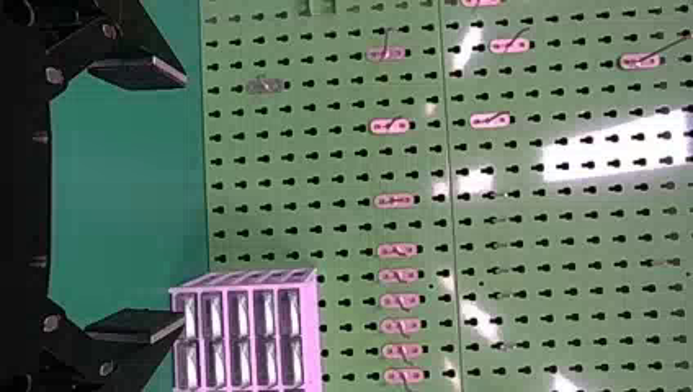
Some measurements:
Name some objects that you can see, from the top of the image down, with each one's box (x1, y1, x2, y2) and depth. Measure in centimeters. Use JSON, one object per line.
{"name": "green pegboard", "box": [201, 0, 693, 392], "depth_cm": 69.8}
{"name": "pink pegboard hook", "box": [490, 28, 531, 54], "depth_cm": 70.2}
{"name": "pink pegboard hook", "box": [366, 46, 407, 62], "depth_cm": 71.4}
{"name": "pink pegboard hook", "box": [619, 54, 662, 70], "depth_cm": 68.9}
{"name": "pink pegboard hook", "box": [471, 111, 512, 129], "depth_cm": 69.9}
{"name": "pink pegboard hook", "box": [369, 118, 410, 134], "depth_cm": 70.7}
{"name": "pink pegboard hook", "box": [374, 193, 417, 209], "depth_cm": 70.5}
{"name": "pink pegboard hook", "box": [378, 243, 418, 258], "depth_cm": 70.5}
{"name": "pink pegboard hook", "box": [379, 268, 418, 284], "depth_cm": 70.5}
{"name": "pink pegboard hook", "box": [379, 294, 422, 312], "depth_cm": 69.8}
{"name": "pink pegboard hook", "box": [381, 318, 423, 338], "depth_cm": 69.7}
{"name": "pink pegboard hook", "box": [382, 343, 423, 363], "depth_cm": 69.7}

